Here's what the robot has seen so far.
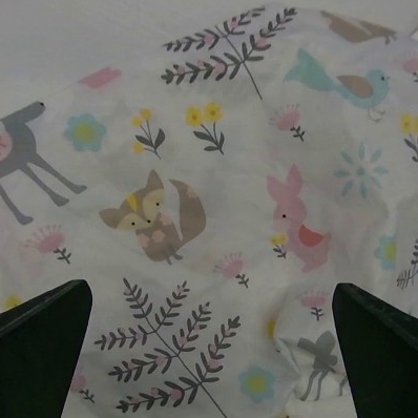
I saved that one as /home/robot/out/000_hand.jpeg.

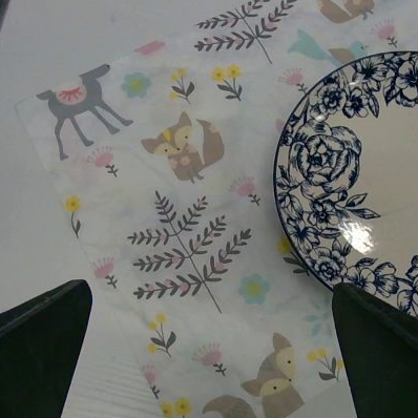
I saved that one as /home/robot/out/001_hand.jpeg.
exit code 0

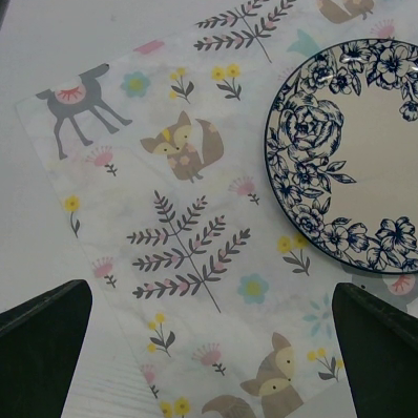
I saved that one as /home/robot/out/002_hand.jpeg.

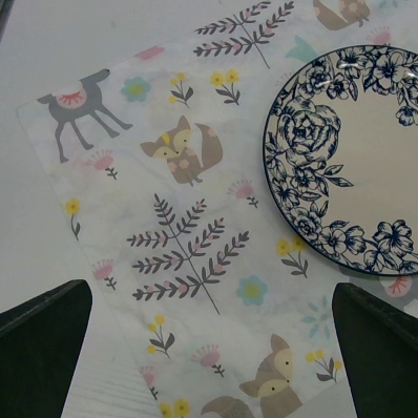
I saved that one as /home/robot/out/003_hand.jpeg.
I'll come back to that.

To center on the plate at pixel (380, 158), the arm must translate right.
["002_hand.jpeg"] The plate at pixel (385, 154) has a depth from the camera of 37.1 cm.
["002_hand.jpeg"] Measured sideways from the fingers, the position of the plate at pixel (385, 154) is 14.9 cm right.
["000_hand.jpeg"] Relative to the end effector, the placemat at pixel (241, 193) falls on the right.
